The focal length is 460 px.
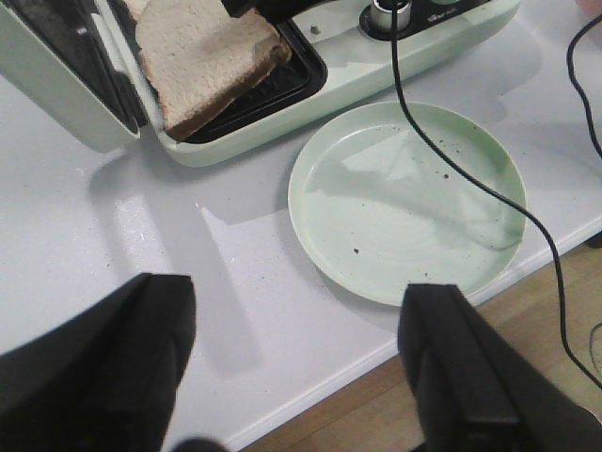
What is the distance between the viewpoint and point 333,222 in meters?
0.375

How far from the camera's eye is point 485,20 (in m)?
0.395

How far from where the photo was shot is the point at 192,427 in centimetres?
31.7

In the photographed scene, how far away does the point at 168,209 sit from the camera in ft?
1.298

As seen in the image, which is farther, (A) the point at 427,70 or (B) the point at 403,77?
(A) the point at 427,70

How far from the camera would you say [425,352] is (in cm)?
9.2

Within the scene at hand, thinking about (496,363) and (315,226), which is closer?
(496,363)

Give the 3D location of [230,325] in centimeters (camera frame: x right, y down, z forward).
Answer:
(-5.3, 9.0, 34.7)

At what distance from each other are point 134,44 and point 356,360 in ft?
1.050

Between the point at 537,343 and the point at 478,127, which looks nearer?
the point at 478,127

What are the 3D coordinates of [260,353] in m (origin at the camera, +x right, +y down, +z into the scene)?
(-0.030, 0.108, 0.337)

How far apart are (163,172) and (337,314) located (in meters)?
0.198

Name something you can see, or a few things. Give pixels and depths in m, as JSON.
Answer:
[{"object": "round pale green plate", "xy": [409, 202], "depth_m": 0.379}]

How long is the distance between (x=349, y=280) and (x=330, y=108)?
0.144 m

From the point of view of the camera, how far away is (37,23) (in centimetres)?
23.9

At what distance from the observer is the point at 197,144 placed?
35.4 cm

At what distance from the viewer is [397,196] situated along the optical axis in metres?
0.383

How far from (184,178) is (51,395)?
13.88 inches
